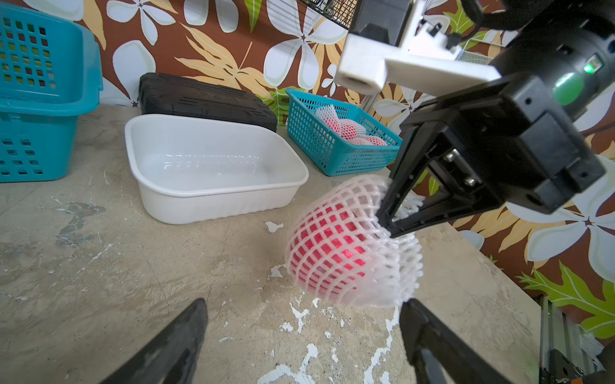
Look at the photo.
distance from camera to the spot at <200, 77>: 48.2 cm
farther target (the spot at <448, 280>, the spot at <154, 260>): the spot at <448, 280>
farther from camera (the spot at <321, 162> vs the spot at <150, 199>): the spot at <321, 162>
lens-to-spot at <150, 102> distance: 33.8 cm
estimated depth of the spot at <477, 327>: 36.7 cm
